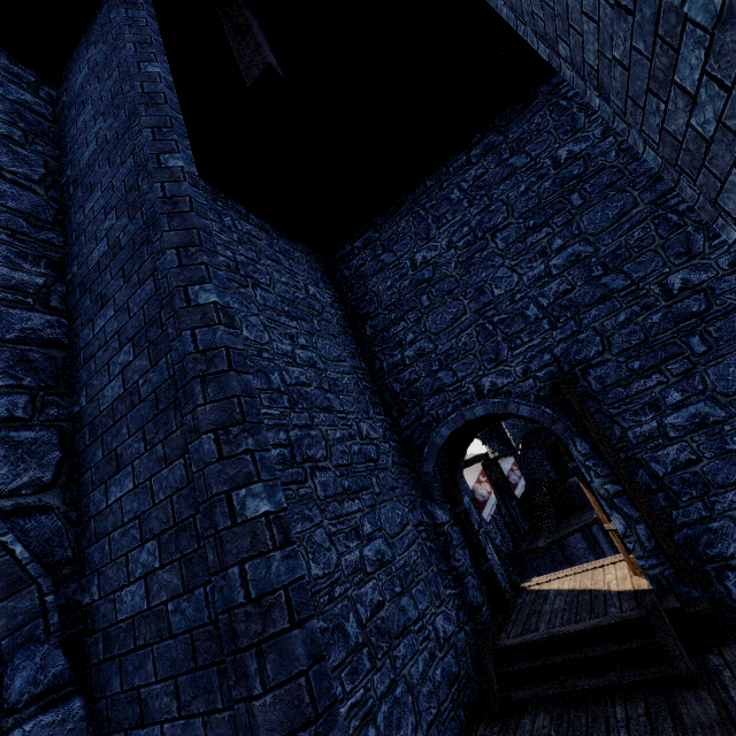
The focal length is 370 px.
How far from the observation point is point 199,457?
219 cm

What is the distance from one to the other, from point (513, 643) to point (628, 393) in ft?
14.7

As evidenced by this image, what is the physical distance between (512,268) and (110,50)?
707 centimetres

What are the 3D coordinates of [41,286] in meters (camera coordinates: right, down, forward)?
(-3.16, -0.79, 3.57)

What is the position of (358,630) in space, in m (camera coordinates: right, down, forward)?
(-0.12, 3.25, 4.55)

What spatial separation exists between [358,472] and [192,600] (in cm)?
437

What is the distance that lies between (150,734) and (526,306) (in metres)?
7.67

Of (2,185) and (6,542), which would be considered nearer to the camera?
(6,542)

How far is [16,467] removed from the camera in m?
2.73

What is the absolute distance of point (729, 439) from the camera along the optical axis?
5555 millimetres

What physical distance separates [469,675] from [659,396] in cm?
550

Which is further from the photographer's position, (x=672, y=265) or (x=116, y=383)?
(x=672, y=265)

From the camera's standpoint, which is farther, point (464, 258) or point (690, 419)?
point (464, 258)

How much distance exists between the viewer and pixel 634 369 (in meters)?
6.31

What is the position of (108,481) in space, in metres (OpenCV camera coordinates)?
(-1.91, 0.84, 2.72)

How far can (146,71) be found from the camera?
3.74 m

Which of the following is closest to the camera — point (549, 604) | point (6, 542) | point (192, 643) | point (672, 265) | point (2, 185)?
point (192, 643)

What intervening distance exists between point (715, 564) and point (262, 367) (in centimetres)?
734

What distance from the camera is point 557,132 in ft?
25.1

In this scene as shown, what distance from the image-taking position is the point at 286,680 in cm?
174

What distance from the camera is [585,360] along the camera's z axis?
671cm

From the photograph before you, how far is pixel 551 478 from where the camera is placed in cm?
3416

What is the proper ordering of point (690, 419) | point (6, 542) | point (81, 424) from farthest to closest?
point (690, 419)
point (81, 424)
point (6, 542)
